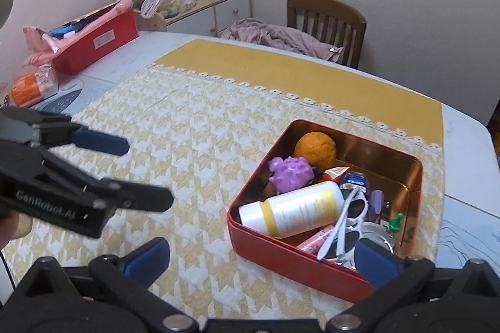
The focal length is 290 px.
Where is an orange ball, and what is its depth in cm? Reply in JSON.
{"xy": [314, 147], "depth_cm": 34.8}
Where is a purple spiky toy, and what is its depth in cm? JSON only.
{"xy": [293, 172], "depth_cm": 32.4}
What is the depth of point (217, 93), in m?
0.544
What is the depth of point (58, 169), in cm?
13.3
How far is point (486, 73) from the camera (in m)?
0.920
